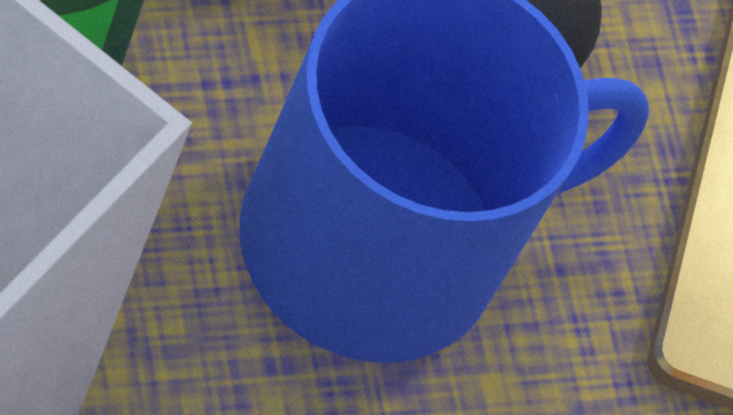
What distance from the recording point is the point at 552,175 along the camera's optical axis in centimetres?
97.0

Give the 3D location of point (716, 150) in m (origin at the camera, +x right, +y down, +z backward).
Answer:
(0.121, -0.020, -1.069)

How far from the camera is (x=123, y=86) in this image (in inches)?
30.77

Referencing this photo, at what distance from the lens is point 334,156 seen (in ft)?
3.042

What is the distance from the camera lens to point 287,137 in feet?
3.145

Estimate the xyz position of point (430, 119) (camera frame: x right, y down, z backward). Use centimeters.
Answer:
(2.1, -3.0, -103.9)

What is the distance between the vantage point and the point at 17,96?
0.819 meters

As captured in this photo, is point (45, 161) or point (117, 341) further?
point (117, 341)

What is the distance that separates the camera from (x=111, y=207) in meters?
0.766

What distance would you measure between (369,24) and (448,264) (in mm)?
86

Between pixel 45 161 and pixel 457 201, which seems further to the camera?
pixel 457 201

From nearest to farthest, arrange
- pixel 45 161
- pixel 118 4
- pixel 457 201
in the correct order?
pixel 45 161
pixel 118 4
pixel 457 201

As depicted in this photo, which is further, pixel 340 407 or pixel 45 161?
pixel 340 407

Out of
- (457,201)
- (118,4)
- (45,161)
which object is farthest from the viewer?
(457,201)

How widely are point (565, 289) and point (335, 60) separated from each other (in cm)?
11.8

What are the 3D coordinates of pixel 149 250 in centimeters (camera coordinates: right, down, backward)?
(-7.1, 1.4, -101.2)

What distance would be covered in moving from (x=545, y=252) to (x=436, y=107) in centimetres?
6.3

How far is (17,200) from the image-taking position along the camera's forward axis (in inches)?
33.80

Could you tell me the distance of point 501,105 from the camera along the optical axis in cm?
100.8

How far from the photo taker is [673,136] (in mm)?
1083

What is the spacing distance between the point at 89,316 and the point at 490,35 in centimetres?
20.3

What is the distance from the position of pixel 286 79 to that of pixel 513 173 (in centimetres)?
9.1

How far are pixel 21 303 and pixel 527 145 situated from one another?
288 mm
